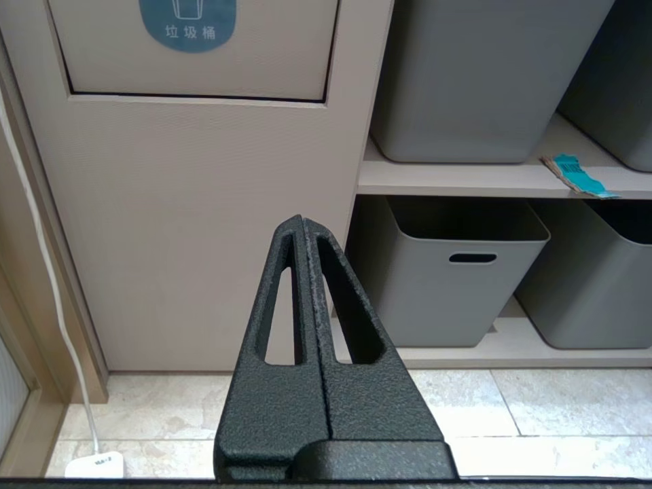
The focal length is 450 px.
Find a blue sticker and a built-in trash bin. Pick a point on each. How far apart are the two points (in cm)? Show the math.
Blue sticker: pixel (190, 24), depth ≈ 47.8 cm
Built-in trash bin: pixel (443, 250), depth ≈ 72.1 cm
Difference across the image ≈ 44.4 cm
Depth difference = 72.1 - 47.8 = 24.3 cm
Straight-line distance = √(difference across the image² + depth difference²) = √(44.4² + 24.3²) = 50.6 cm
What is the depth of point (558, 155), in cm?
68.2
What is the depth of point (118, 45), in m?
0.491
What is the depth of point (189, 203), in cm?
61.9
